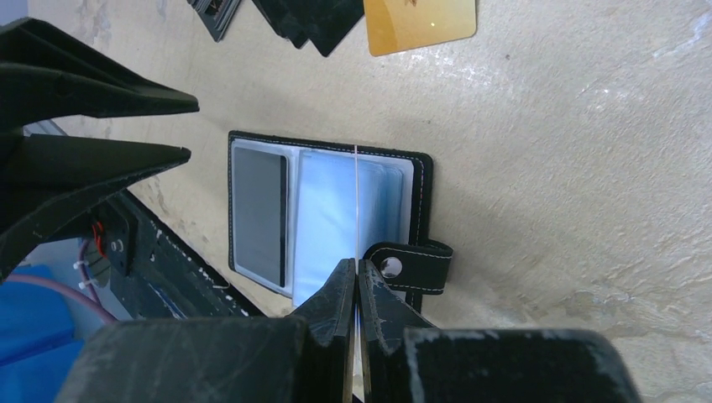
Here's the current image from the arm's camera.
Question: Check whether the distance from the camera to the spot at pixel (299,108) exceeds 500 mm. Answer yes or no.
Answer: No.

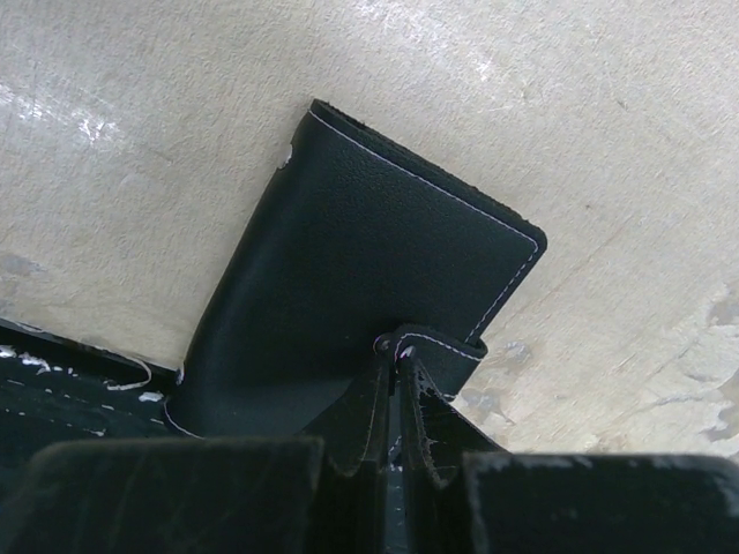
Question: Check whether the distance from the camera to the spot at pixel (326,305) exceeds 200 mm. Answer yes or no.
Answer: No.

